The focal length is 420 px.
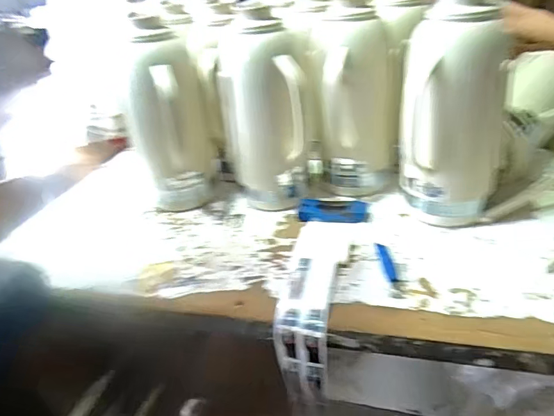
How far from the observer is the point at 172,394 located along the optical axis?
128.0 cm

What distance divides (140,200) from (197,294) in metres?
0.481

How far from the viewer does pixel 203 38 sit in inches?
33.29

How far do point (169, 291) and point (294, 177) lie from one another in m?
0.328

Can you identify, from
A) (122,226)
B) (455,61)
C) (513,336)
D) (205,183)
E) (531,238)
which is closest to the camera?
(513,336)

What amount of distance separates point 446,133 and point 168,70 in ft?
1.573

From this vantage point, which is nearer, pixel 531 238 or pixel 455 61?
pixel 455 61

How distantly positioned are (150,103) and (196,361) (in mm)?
893

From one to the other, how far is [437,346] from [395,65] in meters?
0.498

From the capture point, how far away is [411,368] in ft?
3.212

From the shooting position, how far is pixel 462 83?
24.36 inches

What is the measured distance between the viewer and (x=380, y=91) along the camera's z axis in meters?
0.785

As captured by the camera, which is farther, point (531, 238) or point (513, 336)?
point (531, 238)

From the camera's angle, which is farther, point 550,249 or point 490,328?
point 550,249

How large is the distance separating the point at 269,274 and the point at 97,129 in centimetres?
130.5

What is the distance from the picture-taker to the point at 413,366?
97.8 cm

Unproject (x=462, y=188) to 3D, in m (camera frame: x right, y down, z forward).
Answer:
(0.312, -0.033, 0.690)

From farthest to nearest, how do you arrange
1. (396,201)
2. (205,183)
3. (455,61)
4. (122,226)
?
(122,226) > (205,183) > (396,201) > (455,61)

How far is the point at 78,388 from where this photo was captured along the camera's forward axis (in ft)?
3.688

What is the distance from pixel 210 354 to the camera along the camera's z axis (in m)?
1.347

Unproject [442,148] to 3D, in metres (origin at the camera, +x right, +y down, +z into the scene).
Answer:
(0.269, -0.097, 0.668)

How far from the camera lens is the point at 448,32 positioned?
0.602 metres

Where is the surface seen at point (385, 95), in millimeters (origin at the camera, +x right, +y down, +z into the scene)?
(208, -216, 790)
